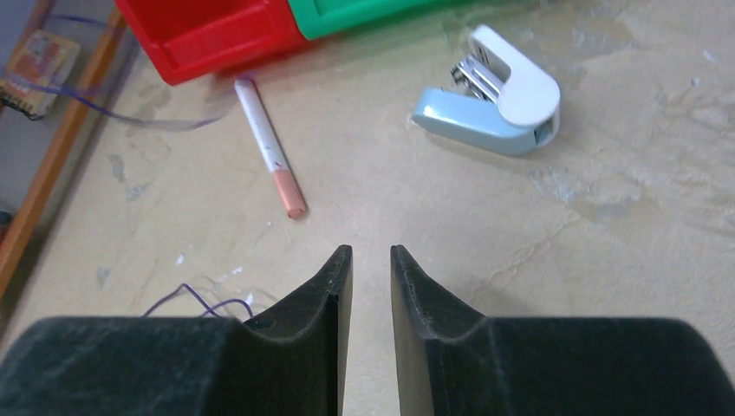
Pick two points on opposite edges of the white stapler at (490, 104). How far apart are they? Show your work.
True size ≈ 5.9 cm
Edge pixels: (451, 74), (541, 145)
Size in the image = √((541 - 451)² + (145 - 74)²) = 115 px
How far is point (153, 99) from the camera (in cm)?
32.6
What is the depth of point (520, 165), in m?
0.18
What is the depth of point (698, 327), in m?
0.14
